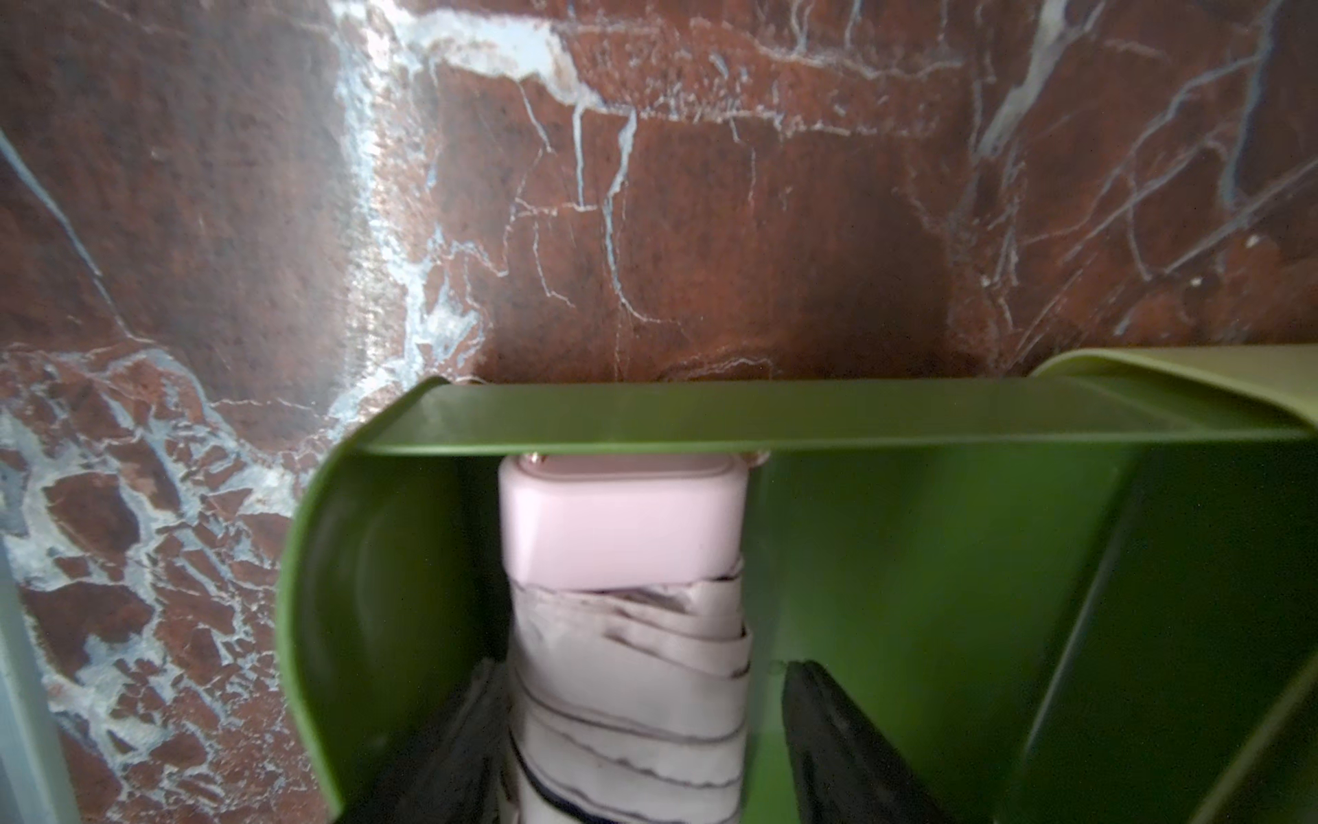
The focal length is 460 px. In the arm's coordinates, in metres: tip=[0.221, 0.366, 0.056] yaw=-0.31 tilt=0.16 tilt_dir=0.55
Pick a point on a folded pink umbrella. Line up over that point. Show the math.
Folded pink umbrella: pixel (627, 642)
Going straight down, the gripper lands at: (645, 672)
Error right in the picture ≈ -0.003 m
Error up in the picture ≈ 0.007 m
Picture right, in the arm's axes = (cos(yaw), sin(yaw)) = (cos(-0.31), sin(-0.31)) = (0.952, -0.305)
Picture up, in the arm's axes = (-sin(yaw), cos(yaw)) = (0.305, 0.952)
Move = error right · picture right + error up · picture up = -0.003 · (0.952, -0.305) + 0.007 · (0.305, 0.952) = (-0.001, 0.008) m
Target = tip + move = (0.221, 0.366) + (-0.001, 0.008) = (0.220, 0.374) m
Length of the move = √((-0.001)² + 0.008²) = 0.008 m
Already lined up (within 0.02 m)? 0.008 < 0.02, so yes
